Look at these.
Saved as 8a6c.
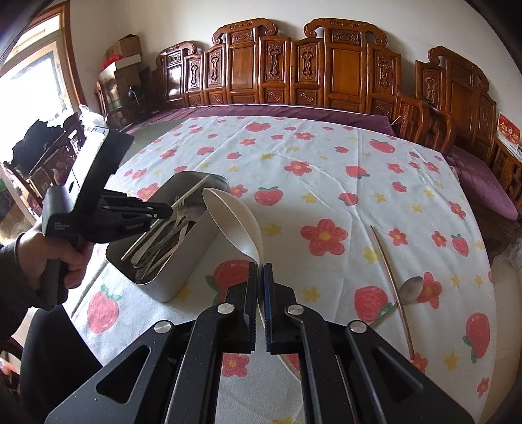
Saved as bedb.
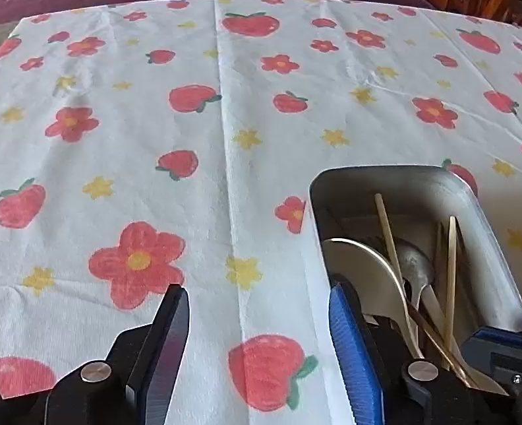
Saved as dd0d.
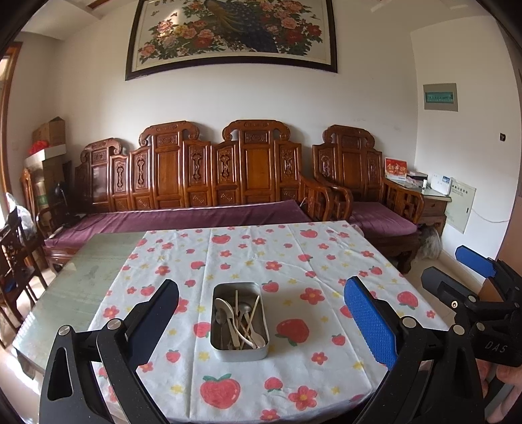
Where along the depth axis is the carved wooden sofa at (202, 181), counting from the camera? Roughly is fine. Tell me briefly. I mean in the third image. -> Roughly 152 centimeters from the viewpoint.
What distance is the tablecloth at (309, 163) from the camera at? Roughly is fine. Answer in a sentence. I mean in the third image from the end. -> The depth is 41 centimeters.
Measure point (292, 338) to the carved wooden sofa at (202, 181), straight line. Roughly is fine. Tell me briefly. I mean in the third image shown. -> Roughly 133 centimeters.
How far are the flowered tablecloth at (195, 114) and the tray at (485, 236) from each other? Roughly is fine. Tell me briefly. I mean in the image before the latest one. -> ~28 centimeters
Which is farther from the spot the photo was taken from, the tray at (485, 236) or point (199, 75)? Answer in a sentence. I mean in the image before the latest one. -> Point (199, 75) is further away.
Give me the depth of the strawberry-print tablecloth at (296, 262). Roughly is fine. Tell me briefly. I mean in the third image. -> Somewhere near 70 centimeters.
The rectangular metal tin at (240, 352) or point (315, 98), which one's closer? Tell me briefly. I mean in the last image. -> Closer: the rectangular metal tin at (240, 352)
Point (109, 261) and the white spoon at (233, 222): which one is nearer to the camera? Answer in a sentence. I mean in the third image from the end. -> That's the white spoon at (233, 222).
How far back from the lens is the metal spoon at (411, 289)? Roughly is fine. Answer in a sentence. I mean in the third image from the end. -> The depth is 19 centimeters.
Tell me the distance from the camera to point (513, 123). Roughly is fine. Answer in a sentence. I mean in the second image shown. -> It's 41 centimeters away.
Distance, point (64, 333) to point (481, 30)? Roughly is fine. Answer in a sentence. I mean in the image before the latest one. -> That's roughly 75 centimeters.
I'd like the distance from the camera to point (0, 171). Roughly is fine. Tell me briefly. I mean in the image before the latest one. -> Roughly 32 centimeters.
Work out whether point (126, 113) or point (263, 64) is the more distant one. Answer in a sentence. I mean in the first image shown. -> I think point (126, 113).
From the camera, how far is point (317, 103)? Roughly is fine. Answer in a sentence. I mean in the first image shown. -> It's 107 centimeters away.
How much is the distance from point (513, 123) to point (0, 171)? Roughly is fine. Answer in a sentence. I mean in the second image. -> I get 56 centimeters.
